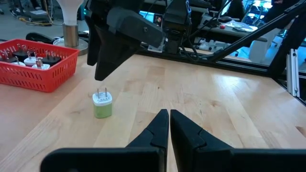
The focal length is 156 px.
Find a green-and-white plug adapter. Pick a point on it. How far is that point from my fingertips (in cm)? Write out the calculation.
Where the fingertips would meet: pixel (168, 114), depth ~ 11.0 cm
Green-and-white plug adapter: pixel (103, 104), depth ~ 24.8 cm
Forward = object depth - fingertip depth = 24.8 - 11.0 = 13.8 cm
Right of the fingertips ~ -9.2 cm
Down from the fingertips ~ 0.8 cm
Distance = sqrt(forward**2 + right**2 + down**2) = sqrt(13.8**2 + (-9.2)**2 + 0.8**2) = 16.6 cm
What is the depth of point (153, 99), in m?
0.33
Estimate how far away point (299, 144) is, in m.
0.28
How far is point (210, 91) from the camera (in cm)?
39.5
